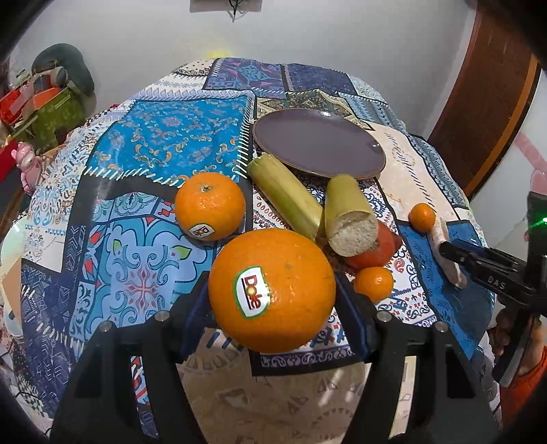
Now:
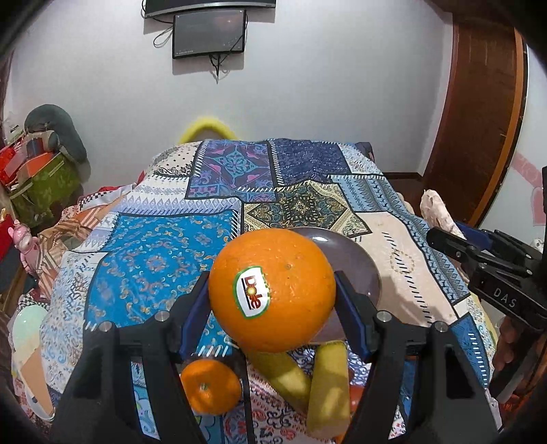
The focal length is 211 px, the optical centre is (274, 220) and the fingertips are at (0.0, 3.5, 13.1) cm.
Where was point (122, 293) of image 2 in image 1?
[134, 137]
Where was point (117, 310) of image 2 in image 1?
[124, 153]
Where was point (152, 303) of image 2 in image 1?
[163, 146]
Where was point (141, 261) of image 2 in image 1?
[157, 119]
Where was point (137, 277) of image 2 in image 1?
[151, 128]
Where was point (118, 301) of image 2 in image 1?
[127, 145]
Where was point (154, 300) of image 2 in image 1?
[165, 143]
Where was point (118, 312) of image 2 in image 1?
[124, 154]
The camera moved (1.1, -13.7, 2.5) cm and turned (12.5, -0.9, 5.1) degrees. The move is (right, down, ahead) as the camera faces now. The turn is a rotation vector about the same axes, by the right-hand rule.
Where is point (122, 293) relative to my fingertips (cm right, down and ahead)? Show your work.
Match in image 1: (134, 137)
Lens distortion: too large to triangulate
Estimated depth ≈ 20.9 cm
Right of the camera ≈ -19.7 cm
Down from the camera ≈ 9.5 cm
From the fingertips = (right, down, depth) − fingertips = (-19.7, 9.5, 20.9) − (0.0, 3.5, 13.1) = (-19.7, 6.0, 7.8) cm
Between the fingers? no
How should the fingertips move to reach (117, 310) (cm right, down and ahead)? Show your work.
Match in image 1: (124, 153)
Lens distortion: too large to triangulate
Estimated depth ≈ 19.4 cm
Right of the camera ≈ -19.9 cm
Down from the camera ≈ 11.6 cm
From the fingertips = (right, down, depth) − fingertips = (-19.9, 11.6, 19.4) − (0.0, 3.5, 13.1) = (-19.9, 8.1, 6.3) cm
Between the fingers? no
